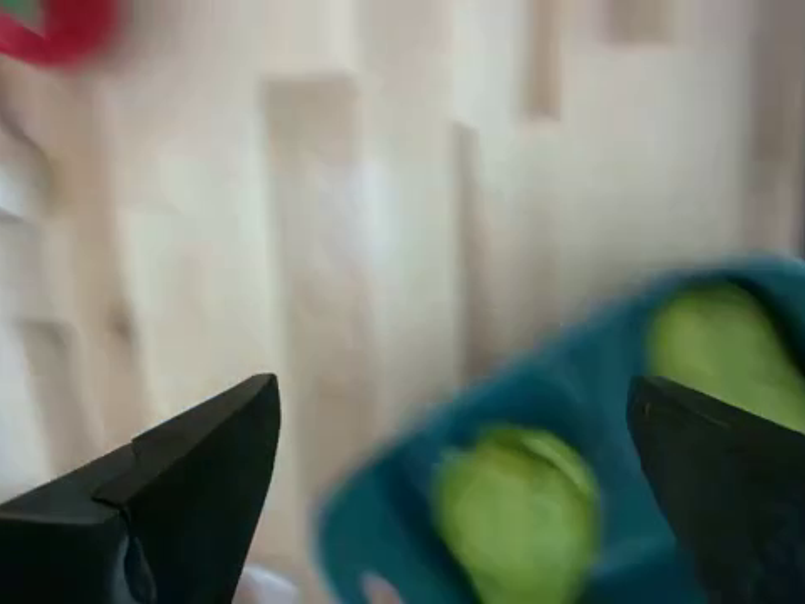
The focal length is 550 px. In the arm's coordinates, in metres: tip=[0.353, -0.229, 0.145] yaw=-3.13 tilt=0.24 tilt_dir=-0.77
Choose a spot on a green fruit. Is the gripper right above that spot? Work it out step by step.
Green fruit: at (517, 485)
Where the gripper would land: (483, 292)
Gap right in the picture ~ 0.017 m
Gap up in the picture ~ -0.074 m
Picture right, in the arm's axes = (cos(yaw), sin(yaw)) = (cos(-3.13), sin(-3.13)) = (-1.000, -0.012)
Picture up, in the arm's axes = (-sin(yaw), cos(yaw)) = (0.012, -1.000)
Move = gap right * picture right + gap up * picture up = 0.017 * (-1.000, -0.012) + (-0.074) * (0.012, -1.000) = (-0.018, 0.074) m
New position = tip + move = (0.353, -0.229) + (-0.018, 0.074) = (0.335, -0.155) m
Distance to move = sqrt((-0.018)**2 + 0.074**2) = 0.076 m
Lined up (within 0.02 m)? 0.076 >= 0.02, so no
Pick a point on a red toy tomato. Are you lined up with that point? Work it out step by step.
Red toy tomato: at (47, 32)
Where the gripper would land: (483, 292)
Gap right in the picture ~ -0.171 m
Gap up in the picture ~ 0.108 m
Picture right, in the arm's axes = (cos(yaw), sin(yaw)) = (cos(-3.13), sin(-3.13)) = (-1.000, -0.012)
Picture up, in the arm's axes = (-sin(yaw), cos(yaw)) = (0.012, -1.000)
Move = gap right * picture right + gap up * picture up = -0.171 * (-1.000, -0.012) + 0.108 * (0.012, -1.000) = (0.172, -0.106) m
New position = tip + move = (0.353, -0.229) + (0.172, -0.106) = (0.525, -0.335) m
Distance to move = sqrt(0.172**2 + (-0.106)**2) = 0.202 m
Lined up (within 0.02 m)? 0.202 >= 0.02, so no
